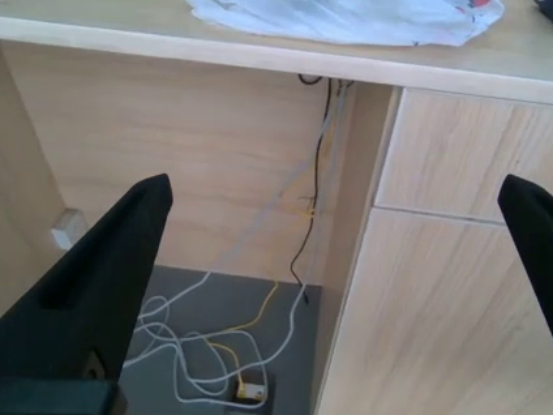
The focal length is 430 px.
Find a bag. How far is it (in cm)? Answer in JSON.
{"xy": [384, 3], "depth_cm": 27.0}
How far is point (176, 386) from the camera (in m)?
1.066
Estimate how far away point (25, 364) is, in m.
0.069
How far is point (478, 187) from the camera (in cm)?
37.5
